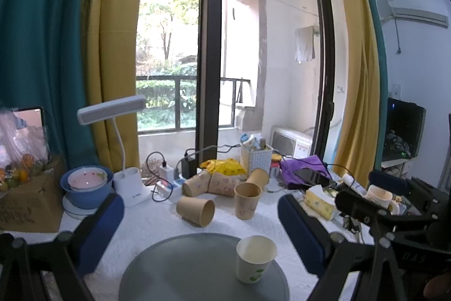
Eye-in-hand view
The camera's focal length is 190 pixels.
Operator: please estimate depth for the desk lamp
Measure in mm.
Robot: 541
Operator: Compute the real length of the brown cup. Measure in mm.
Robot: 101
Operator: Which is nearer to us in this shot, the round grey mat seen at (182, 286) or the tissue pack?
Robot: round grey mat
